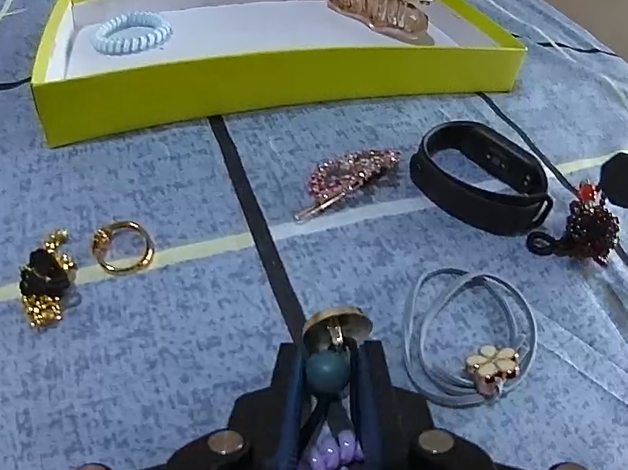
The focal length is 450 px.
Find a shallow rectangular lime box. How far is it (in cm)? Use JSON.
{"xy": [255, 39], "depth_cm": 25.7}
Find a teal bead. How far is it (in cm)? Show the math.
Location: (327, 371)
Opposite edges: (327, 350), (327, 394)
Size in pixels = 394 - 350 = 44 px
Physical size ~ 1.2 cm
Depth = focal length * physical size / size in pixels = 450 * 1.2 / 44 = 12.3 cm
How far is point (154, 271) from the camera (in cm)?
14.3
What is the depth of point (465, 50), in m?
0.224
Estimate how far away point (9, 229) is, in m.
0.144
